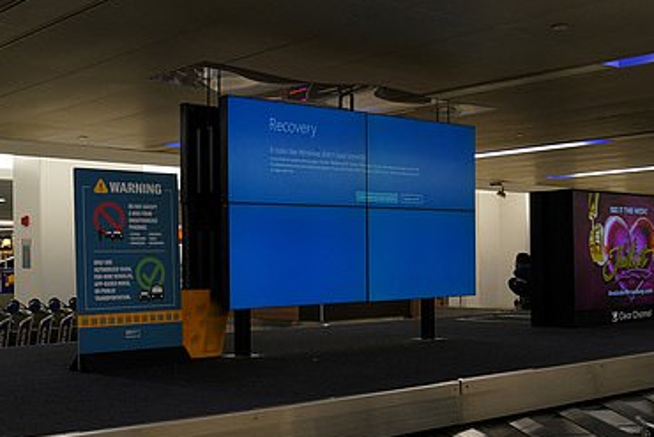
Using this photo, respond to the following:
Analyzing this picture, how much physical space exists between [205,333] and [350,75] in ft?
11.5

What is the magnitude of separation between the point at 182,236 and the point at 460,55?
10.6ft

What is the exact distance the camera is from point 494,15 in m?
6.80

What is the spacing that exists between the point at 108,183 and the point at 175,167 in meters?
11.1

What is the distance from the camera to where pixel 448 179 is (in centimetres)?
763

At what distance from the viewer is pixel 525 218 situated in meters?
23.7

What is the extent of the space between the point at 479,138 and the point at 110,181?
8718 millimetres

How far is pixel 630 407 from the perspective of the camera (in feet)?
19.0

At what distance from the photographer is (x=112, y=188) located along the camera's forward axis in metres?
5.88

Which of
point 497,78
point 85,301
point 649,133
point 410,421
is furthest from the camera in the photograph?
point 649,133

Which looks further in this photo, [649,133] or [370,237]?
[649,133]

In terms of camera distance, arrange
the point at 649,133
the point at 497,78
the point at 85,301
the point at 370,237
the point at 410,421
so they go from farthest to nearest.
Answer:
the point at 649,133 → the point at 497,78 → the point at 370,237 → the point at 85,301 → the point at 410,421

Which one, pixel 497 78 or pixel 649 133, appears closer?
pixel 497 78

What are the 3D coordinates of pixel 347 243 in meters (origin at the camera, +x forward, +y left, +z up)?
(6.90, -0.17, -0.21)

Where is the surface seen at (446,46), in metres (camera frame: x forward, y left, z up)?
(7.74, -1.09, 1.56)

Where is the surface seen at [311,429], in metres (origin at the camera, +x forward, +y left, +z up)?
(4.17, 0.08, -1.05)

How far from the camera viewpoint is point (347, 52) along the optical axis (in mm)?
7926

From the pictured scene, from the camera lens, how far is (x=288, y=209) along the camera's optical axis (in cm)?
662

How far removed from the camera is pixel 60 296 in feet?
52.4

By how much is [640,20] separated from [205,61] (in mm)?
3925

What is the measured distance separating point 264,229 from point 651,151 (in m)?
10.8

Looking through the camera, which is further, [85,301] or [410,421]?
[85,301]

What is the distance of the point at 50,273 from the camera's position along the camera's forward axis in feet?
51.4
